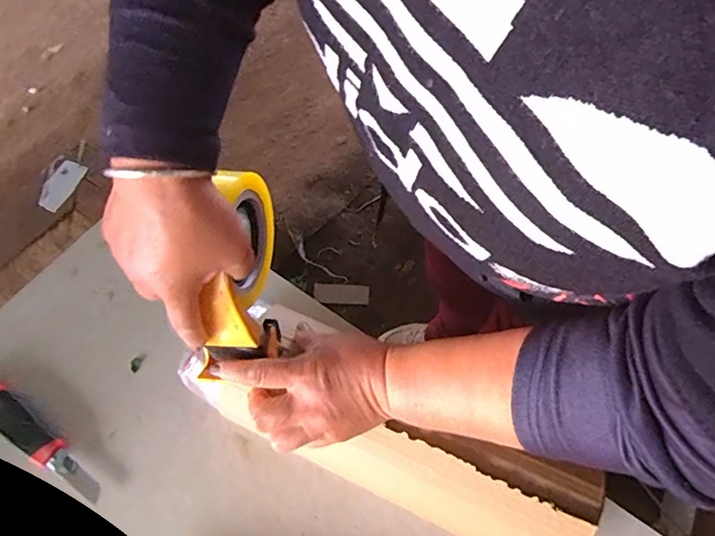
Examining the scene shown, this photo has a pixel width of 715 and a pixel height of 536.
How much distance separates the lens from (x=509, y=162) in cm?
18.6

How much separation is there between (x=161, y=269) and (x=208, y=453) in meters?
0.294

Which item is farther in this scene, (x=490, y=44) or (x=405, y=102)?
(x=405, y=102)

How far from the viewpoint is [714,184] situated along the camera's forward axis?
0.436 ft

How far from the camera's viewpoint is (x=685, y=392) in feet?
0.752

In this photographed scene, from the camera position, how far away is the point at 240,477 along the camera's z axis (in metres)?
0.524

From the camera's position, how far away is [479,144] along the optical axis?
195 millimetres

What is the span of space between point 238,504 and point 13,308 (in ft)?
1.200

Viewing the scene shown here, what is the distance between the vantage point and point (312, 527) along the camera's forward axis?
507mm

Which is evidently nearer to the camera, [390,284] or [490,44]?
[490,44]

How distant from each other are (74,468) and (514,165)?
1.780 ft

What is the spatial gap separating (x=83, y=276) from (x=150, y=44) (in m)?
0.426

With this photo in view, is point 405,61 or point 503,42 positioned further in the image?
point 405,61

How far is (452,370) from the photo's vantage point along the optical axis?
1.160ft

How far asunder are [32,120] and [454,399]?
1899mm

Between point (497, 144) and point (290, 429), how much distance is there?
306 millimetres

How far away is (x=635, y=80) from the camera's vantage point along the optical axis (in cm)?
13.7

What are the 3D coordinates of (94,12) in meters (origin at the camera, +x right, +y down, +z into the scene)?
(-1.097, -1.067, 2.036)

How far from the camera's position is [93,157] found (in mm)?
715

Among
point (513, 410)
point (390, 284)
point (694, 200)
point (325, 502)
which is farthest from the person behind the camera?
point (390, 284)

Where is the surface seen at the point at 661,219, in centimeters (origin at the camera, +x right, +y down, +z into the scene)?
(9.2, -1.5, 15.0)

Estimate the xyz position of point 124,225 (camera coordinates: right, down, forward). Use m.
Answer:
(-0.153, -0.028, 0.320)

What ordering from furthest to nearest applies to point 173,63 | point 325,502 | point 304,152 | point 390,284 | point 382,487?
point 304,152
point 390,284
point 325,502
point 382,487
point 173,63
